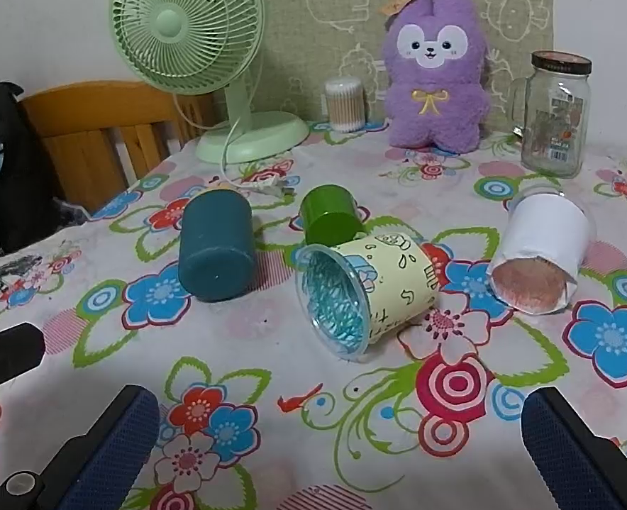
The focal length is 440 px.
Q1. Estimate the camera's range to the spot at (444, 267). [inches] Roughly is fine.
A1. 14

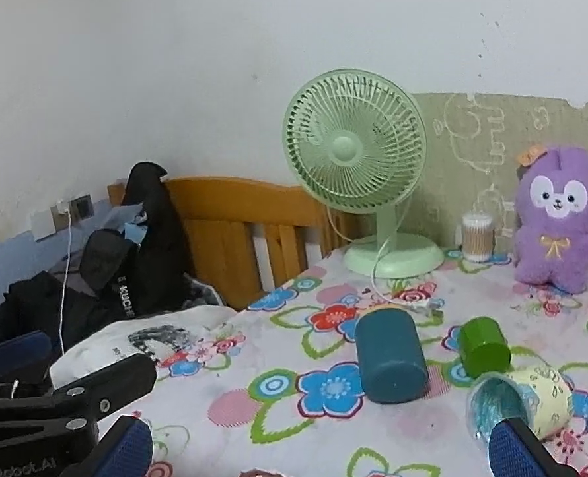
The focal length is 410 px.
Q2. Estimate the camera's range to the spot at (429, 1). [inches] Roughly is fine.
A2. 23

